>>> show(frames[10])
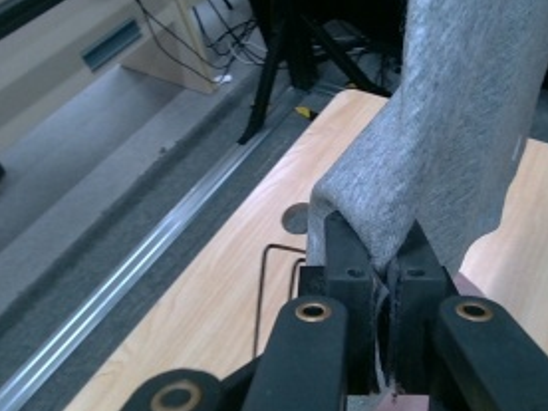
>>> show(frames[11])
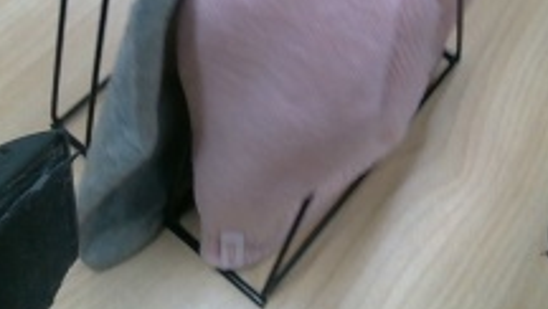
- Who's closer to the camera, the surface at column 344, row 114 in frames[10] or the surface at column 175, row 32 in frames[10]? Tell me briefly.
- Going with the surface at column 344, row 114 in frames[10].
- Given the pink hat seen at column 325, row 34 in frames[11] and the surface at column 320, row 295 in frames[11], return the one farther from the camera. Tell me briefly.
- The surface at column 320, row 295 in frames[11], by depth.
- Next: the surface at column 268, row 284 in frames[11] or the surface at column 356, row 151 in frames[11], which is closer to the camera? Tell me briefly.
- The surface at column 356, row 151 in frames[11].
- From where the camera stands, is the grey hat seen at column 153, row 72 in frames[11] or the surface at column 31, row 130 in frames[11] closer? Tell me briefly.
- The grey hat seen at column 153, row 72 in frames[11], I think.
